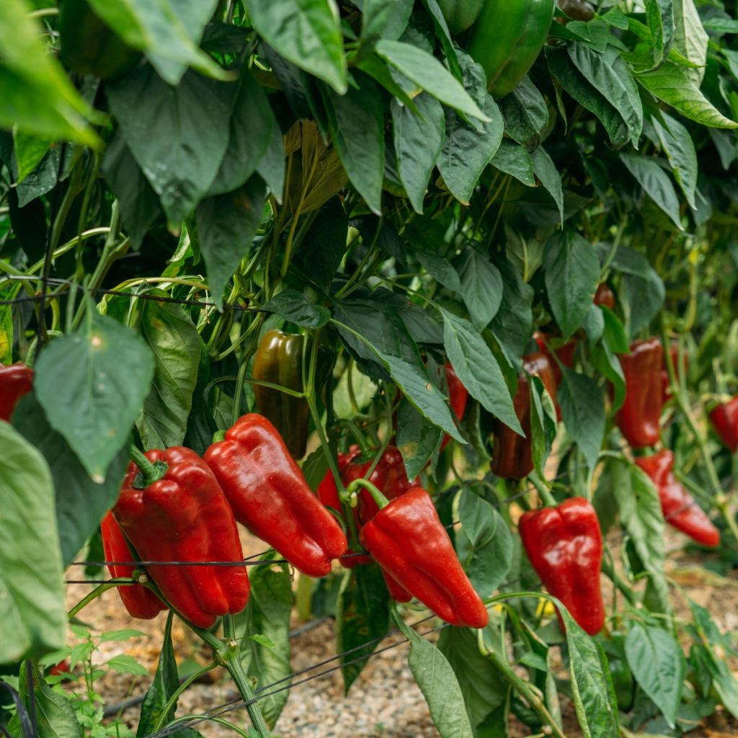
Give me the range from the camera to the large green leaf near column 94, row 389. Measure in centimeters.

78.3 cm.

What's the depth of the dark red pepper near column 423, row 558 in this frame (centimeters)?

109.6 cm.

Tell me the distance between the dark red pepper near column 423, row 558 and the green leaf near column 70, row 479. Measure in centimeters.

37.4 cm.

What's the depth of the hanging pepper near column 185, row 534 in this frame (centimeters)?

97.3 cm.

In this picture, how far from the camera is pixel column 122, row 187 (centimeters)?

83.2 cm.

